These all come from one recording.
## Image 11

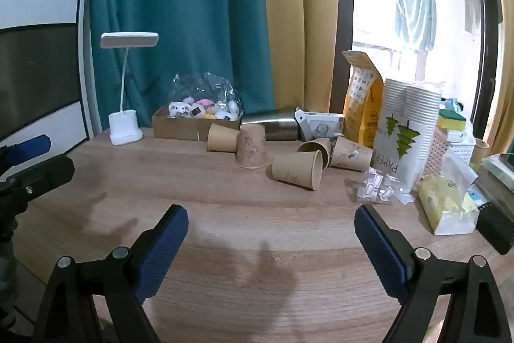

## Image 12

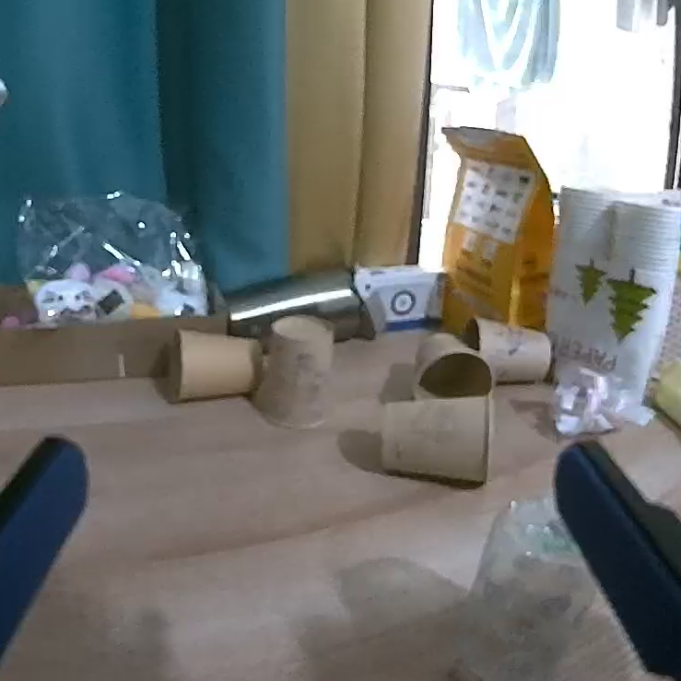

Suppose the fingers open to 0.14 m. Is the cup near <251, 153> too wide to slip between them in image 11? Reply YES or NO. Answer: NO
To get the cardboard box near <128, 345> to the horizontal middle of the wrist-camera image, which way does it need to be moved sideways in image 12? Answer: Right
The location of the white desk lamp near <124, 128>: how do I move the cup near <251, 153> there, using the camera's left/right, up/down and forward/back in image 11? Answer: 0.397 m to the left, 0.065 m up, 0.090 m forward
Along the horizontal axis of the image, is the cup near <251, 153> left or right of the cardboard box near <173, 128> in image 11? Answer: Right
